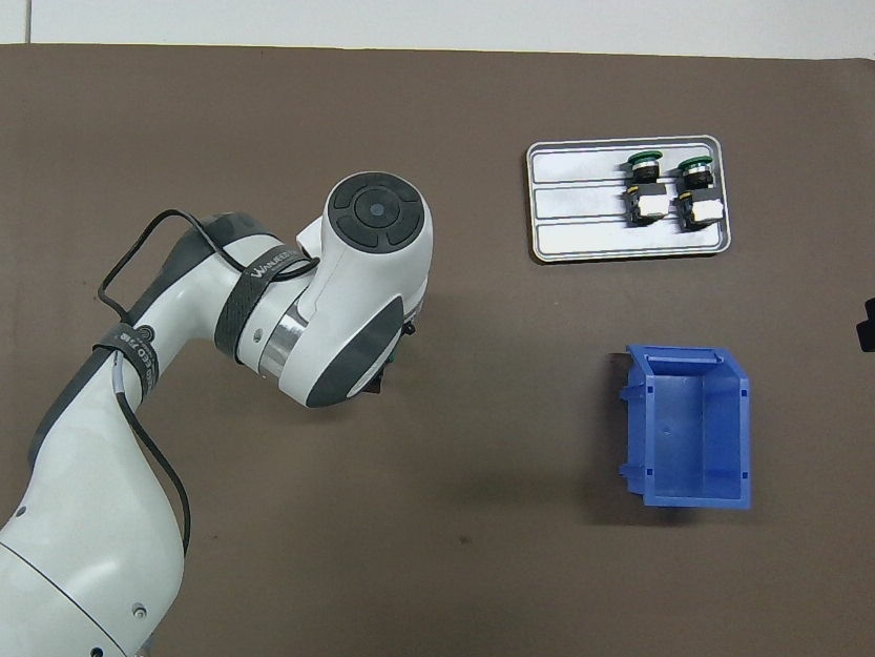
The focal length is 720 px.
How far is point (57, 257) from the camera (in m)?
0.861
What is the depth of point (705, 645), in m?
0.825
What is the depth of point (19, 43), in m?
0.881
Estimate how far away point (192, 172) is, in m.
0.877
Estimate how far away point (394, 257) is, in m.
0.500
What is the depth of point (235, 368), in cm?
85.0
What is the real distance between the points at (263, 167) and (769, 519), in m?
0.732
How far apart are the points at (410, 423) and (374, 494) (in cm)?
9.4
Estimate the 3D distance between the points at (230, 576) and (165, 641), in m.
0.103
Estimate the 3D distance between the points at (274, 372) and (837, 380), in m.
0.709
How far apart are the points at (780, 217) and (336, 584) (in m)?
0.696
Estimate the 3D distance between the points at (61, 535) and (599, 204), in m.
0.734
